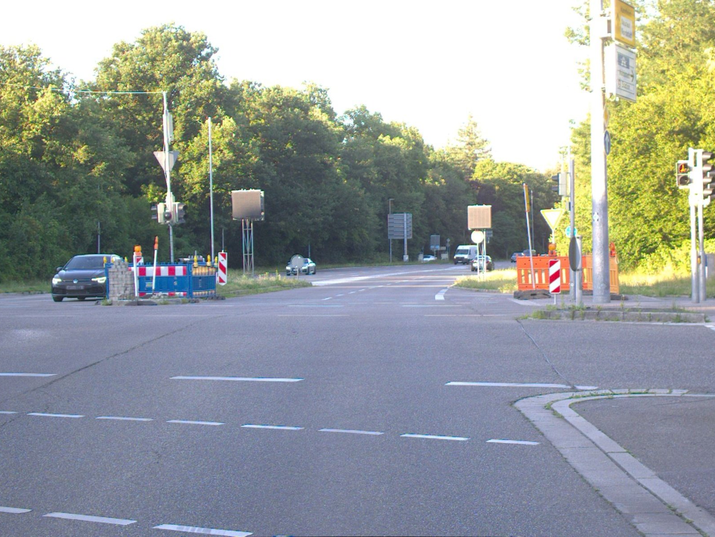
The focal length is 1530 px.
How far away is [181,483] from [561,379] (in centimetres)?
676

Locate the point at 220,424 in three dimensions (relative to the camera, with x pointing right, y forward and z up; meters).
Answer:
(-1.10, 12.25, -1.24)

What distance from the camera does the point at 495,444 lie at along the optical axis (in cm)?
1102

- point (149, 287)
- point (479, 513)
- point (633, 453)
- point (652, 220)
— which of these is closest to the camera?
point (479, 513)

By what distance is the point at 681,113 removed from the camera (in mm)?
63093

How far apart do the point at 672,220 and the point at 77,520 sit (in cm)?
5584

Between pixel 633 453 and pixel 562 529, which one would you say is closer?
pixel 562 529

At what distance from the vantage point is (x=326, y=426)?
40.0 ft

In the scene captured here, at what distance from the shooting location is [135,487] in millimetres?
9312

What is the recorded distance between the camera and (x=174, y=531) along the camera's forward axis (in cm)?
792

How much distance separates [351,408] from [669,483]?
14.2ft

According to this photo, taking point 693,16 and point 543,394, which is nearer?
point 543,394

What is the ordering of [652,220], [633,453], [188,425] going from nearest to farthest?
[633,453], [188,425], [652,220]

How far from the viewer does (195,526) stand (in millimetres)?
8114

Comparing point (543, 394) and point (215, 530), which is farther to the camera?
point (543, 394)

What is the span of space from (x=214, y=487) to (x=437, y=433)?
2.85 m

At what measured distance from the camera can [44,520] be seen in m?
8.29

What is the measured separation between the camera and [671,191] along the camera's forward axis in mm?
62231

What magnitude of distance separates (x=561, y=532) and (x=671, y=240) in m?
54.9

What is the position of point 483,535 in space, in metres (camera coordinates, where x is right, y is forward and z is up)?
(0.65, 7.82, -1.35)

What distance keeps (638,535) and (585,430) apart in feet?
13.4

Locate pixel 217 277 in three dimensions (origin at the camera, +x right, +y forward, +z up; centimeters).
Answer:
(-394, 4324, -24)

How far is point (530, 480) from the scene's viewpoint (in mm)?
9573
